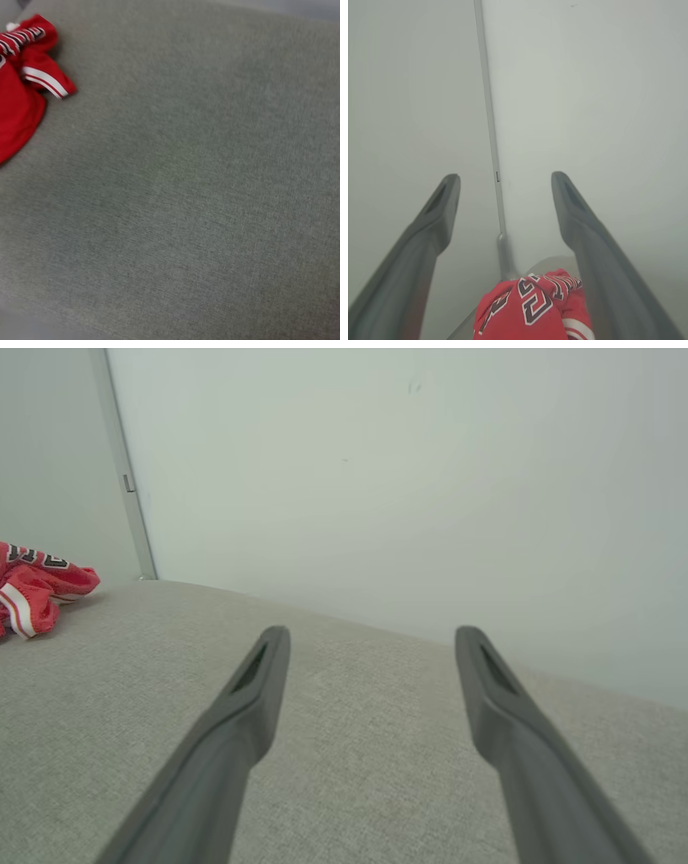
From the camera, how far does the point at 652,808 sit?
8.32 inches

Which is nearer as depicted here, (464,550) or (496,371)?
(496,371)

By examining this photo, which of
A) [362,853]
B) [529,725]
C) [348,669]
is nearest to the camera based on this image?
[529,725]

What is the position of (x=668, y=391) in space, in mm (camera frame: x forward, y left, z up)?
(376, -315, 209)

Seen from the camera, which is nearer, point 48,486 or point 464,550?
point 464,550

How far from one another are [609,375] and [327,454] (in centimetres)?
36.7

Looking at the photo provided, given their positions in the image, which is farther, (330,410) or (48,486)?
(48,486)

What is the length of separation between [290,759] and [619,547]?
41.9 cm

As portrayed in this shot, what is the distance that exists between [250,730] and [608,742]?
27.5 cm

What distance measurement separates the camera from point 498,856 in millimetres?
191

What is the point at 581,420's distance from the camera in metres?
0.43

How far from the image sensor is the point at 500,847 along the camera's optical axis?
0.642 feet

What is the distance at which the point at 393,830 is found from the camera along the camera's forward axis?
0.21 metres

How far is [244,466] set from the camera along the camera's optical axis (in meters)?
0.72

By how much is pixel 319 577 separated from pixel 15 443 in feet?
1.93

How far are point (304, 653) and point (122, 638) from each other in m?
0.19

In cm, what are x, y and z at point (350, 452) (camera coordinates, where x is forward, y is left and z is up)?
(59.6, -0.9, 22.1)

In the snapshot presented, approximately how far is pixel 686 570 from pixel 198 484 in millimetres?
778

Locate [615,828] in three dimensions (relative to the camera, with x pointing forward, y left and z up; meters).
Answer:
(0.057, -0.040, -0.033)

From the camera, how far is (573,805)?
61 mm

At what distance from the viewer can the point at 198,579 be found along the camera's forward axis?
91.2cm

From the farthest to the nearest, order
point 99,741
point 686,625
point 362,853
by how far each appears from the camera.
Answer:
point 686,625 > point 99,741 > point 362,853

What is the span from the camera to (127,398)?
0.84 metres
